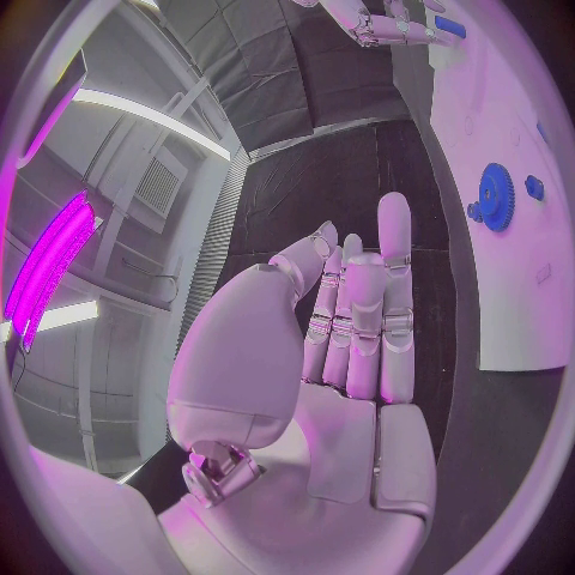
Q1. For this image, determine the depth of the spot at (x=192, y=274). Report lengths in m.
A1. 1.413

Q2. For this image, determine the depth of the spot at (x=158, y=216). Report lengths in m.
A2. 1.440

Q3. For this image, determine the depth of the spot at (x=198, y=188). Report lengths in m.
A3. 1.704

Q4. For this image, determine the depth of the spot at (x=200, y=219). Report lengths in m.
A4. 1.528

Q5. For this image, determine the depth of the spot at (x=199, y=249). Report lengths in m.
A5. 1.420

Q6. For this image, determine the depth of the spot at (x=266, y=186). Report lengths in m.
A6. 1.128

